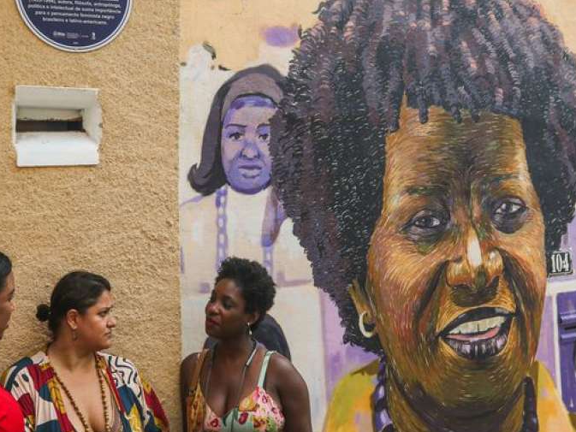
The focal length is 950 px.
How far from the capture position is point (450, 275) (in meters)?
4.89

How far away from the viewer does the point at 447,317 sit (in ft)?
16.0

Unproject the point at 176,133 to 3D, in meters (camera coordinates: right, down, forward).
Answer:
(-0.42, -0.31, 3.59)

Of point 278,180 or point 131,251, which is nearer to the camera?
point 131,251

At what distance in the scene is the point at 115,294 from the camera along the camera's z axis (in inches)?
136

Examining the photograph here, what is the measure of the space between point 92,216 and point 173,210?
317 mm

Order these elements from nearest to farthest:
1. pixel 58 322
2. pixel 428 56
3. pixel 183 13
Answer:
pixel 58 322, pixel 183 13, pixel 428 56

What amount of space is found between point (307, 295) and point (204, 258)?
0.58 m

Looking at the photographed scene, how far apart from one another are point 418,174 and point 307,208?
2.26 ft

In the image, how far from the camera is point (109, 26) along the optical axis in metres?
3.44

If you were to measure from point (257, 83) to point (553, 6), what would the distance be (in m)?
2.08

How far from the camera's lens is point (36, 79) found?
10.8 feet

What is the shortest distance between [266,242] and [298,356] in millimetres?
555

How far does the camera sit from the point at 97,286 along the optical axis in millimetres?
3241

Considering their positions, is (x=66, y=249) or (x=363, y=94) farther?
(x=363, y=94)

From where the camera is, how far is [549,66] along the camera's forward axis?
5.37m

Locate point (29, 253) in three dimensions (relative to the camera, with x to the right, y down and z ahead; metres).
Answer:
(-0.89, 0.13, 3.29)

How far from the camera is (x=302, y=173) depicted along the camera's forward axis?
4.43 m

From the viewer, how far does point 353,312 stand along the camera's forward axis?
460cm

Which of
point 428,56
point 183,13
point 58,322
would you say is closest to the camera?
point 58,322

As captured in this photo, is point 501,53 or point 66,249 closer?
point 66,249

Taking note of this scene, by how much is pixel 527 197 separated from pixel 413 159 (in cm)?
83

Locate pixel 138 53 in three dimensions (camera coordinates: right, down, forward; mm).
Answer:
(-551, -599, 3503)
